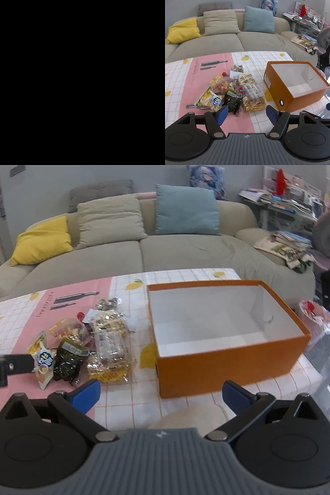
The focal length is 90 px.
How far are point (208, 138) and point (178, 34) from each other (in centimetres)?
120.1

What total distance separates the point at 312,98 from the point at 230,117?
14.25 inches

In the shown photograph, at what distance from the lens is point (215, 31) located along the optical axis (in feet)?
3.082

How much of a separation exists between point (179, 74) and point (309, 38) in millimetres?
1460

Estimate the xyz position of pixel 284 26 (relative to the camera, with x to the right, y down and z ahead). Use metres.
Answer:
(0.637, -0.966, 1.324)

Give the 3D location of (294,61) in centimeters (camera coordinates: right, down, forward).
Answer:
(25.7, -11.2, 46.1)

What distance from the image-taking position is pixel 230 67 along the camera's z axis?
55.6cm

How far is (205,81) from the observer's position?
45.3 centimetres

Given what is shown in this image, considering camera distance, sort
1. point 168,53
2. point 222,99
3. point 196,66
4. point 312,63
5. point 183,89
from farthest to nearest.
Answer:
1. point 312,63
2. point 168,53
3. point 196,66
4. point 183,89
5. point 222,99

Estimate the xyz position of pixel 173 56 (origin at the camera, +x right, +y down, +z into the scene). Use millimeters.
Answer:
(-670, -244, 638)

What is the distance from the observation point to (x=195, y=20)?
0.919 meters

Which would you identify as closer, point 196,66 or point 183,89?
point 183,89

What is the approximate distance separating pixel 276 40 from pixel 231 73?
0.768 m

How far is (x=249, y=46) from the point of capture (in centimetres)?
82.0

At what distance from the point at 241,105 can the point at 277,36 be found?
1070mm

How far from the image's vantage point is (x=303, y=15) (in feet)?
4.037

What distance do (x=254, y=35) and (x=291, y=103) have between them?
96.6cm

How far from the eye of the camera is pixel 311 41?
94.9cm

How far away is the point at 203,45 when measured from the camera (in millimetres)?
757

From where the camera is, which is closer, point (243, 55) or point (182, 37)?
point (243, 55)

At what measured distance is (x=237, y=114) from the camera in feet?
1.137

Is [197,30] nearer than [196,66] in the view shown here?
No

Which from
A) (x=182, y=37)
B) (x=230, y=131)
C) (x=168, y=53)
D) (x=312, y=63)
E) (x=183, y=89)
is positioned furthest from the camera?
(x=312, y=63)
